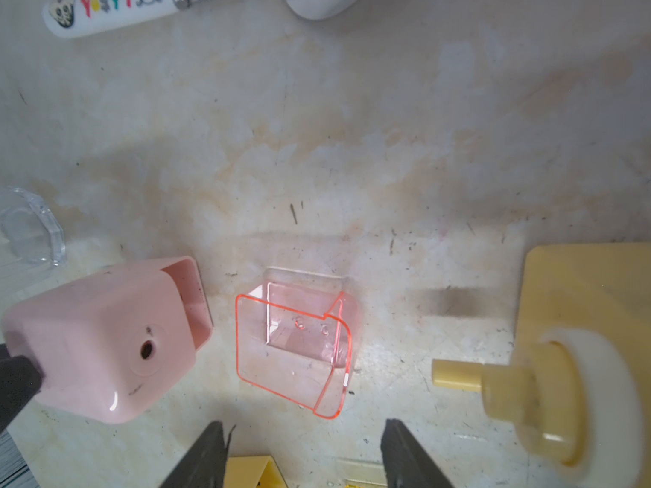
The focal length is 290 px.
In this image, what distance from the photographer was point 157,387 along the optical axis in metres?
0.131

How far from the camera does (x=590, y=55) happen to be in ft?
0.350

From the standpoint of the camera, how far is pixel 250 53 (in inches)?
5.37

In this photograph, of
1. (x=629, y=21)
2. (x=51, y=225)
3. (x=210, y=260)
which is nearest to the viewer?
(x=629, y=21)

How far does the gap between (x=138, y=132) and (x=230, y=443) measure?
0.746 ft

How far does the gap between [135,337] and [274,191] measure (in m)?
0.093

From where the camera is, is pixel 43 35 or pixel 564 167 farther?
pixel 43 35

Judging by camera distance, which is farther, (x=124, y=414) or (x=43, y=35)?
(x=43, y=35)

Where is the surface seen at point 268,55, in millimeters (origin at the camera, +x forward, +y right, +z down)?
(135, -27, -81)

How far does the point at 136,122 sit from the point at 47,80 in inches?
2.84

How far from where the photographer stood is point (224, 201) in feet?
0.535

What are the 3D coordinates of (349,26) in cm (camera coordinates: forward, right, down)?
(12.3, 0.9, -8.3)

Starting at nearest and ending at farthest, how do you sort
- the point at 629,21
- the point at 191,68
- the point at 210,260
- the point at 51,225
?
1. the point at 629,21
2. the point at 191,68
3. the point at 210,260
4. the point at 51,225

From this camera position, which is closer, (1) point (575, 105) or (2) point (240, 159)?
(1) point (575, 105)

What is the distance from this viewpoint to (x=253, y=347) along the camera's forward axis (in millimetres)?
188

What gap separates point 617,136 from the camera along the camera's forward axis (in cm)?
11.0

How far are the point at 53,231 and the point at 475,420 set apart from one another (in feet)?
1.019

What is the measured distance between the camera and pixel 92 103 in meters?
0.170

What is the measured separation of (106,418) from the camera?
120mm

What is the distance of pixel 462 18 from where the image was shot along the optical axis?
0.370 ft

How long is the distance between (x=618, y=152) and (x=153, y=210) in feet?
0.746

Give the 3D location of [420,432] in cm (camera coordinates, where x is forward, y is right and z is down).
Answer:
(17.0, 5.5, 10.4)

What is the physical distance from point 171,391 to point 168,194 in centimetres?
16.0
